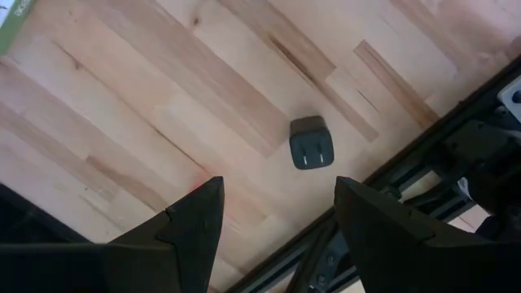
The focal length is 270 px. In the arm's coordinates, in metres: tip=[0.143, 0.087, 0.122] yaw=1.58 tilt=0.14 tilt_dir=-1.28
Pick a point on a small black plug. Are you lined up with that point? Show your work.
Small black plug: at (312, 146)
Where the gripper would land: (292, 107)
Offset right in the picture ≈ 0.017 m
Offset up in the picture ≈ -0.019 m
Picture right, in the arm's axes = (cos(yaw), sin(yaw)) = (cos(1.58), sin(1.58)) = (-0.009, 1.000)
Picture up, in the arm's axes = (-sin(yaw), cos(yaw)) = (-1.000, -0.009)
Move = offset right · picture right + offset up · picture up = 0.017 · (-0.009, 1.000) + (-0.019) · (-1.000, -0.009) = (0.019, 0.017) m
New position = tip + move = (0.143, 0.087) + (0.019, 0.017) = (0.162, 0.104) m
Distance to move = √(0.019² + 0.017²) = 0.025 m
Lined up (within 0.02 m)? 0.025 ≥ 0.02, so no
